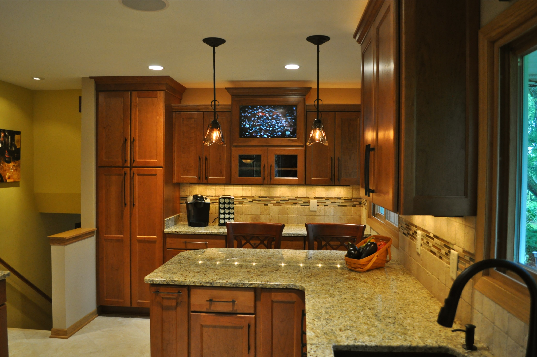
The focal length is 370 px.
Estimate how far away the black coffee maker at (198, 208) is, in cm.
400.4
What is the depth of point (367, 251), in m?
2.15
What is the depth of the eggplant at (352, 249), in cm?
218.9
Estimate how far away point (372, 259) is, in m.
2.16
